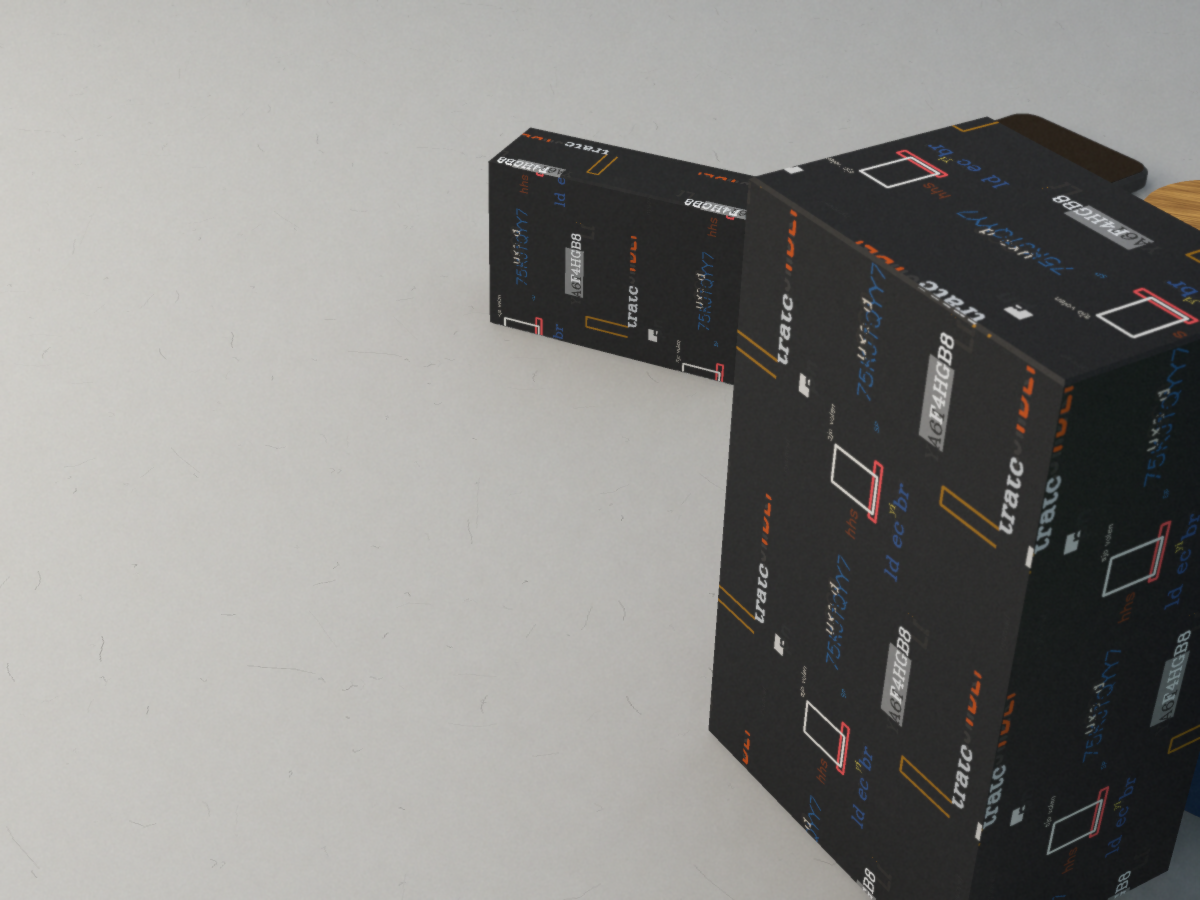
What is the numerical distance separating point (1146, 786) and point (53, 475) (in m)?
0.335

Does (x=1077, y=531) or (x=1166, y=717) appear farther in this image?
(x=1166, y=717)

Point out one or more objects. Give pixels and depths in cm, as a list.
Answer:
- box [965, 518]: 37.3 cm

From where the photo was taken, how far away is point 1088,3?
943 mm

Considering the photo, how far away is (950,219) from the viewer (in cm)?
39.0

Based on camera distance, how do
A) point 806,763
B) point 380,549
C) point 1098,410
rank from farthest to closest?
1. point 380,549
2. point 806,763
3. point 1098,410

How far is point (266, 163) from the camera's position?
769 millimetres

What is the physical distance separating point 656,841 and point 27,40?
57.0 centimetres

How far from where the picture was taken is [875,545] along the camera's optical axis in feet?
1.321

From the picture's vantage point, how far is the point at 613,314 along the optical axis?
64.0 centimetres

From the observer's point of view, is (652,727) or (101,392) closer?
(652,727)

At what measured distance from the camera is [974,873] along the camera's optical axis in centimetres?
40.5

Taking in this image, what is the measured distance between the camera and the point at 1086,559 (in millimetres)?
369

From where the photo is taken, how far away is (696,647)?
521mm

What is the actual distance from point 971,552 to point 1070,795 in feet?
0.235

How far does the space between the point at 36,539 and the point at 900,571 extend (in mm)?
276

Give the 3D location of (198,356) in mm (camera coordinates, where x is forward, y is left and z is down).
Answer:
(642, 135, -32)

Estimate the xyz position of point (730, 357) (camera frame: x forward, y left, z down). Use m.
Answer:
(0.629, -0.043, -0.031)
